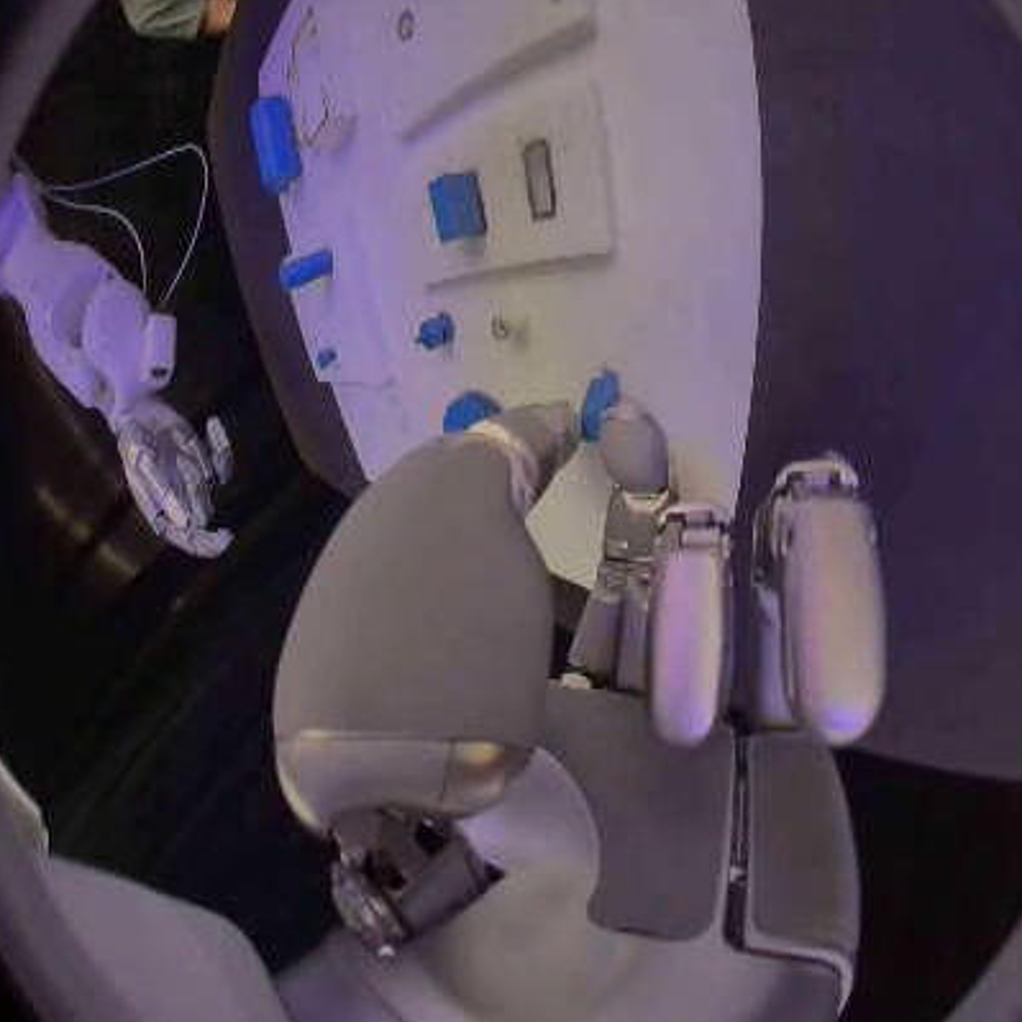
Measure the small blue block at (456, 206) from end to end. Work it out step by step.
True size: about 2.3 cm
Edge pixels: (452, 176), (462, 239)
Size in pixels = sqrt((462 - 452)^2 + (239 - 176)^2) = 64 px
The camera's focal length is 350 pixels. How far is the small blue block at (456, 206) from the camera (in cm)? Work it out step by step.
Depth = focal length * true size / size in pixels = 350 * 2.3 / 64 = 12.6 cm
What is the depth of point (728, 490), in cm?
14.3
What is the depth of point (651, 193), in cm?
10.2
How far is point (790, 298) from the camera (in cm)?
9.4
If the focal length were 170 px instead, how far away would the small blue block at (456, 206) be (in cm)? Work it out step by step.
Depth = focal length * true size / size in pixels = 170 * 2.3 / 64 = 6.1 cm
